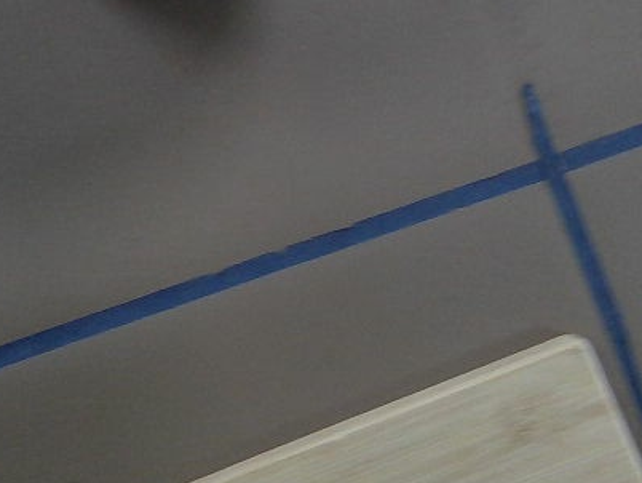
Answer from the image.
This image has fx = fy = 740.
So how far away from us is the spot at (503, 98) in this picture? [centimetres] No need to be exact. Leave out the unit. 36
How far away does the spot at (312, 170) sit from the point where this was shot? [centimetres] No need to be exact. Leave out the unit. 35
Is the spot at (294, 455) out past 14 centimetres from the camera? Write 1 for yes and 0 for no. 1
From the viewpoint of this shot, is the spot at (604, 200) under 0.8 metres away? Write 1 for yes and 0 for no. 1
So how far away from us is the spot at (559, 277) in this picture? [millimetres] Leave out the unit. 358
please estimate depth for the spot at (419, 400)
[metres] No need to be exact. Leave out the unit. 0.34
